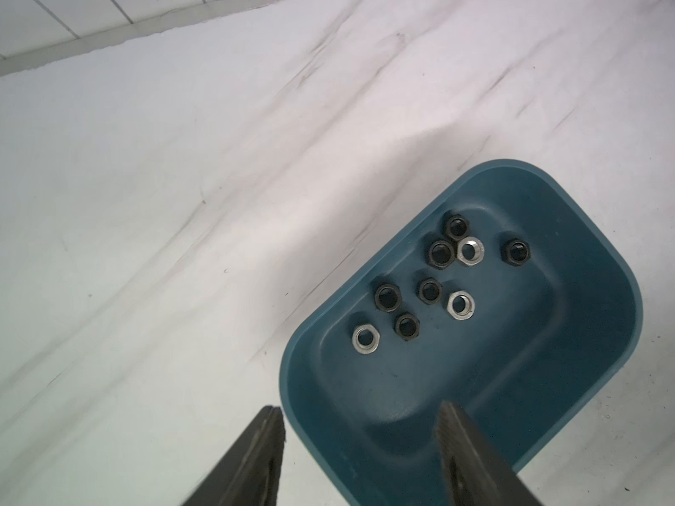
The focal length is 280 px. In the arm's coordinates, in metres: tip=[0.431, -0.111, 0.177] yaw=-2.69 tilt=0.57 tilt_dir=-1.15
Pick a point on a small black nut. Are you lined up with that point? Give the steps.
Small black nut: at (441, 250)
Spot straight below the gripper: (349, 334)
Error right in the picture: about 0.081 m
Error up in the picture: about 0.069 m
Picture right, in the arm's axes = (cos(yaw), sin(yaw)) = (cos(-2.69), sin(-2.69)) = (-0.900, -0.436)
Picture up, in the arm's axes = (-sin(yaw), cos(yaw)) = (0.436, -0.900)
Move = error right * picture right + error up * picture up = 0.081 * (-0.900, -0.436) + 0.069 * (0.436, -0.900) = (-0.043, -0.097) m
New position = tip + move = (0.431, -0.111) + (-0.043, -0.097) = (0.388, -0.208) m
Length of the move = sqrt((-0.043)^2 + (-0.097)^2) = 0.106 m
Lined up (within 0.02 m)? 0.106 >= 0.02, so no
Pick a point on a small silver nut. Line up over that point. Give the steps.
Small silver nut: at (470, 246)
Spot straight below the gripper: (349, 334)
Error right in the picture: about 0.109 m
Error up in the picture: about 0.073 m
Picture right, in the arm's axes = (cos(yaw), sin(yaw)) = (cos(-2.69), sin(-2.69)) = (-0.900, -0.436)
Picture up, in the arm's axes = (-sin(yaw), cos(yaw)) = (0.436, -0.900)
Move = error right * picture right + error up * picture up = 0.109 * (-0.900, -0.436) + 0.073 * (0.436, -0.900) = (-0.066, -0.113) m
New position = tip + move = (0.431, -0.111) + (-0.066, -0.113) = (0.365, -0.224) m
Length of the move = sqrt((-0.066)^2 + (-0.113)^2) = 0.131 m
Lined up to begin with (within 0.02 m)? 0.131 >= 0.02, so no
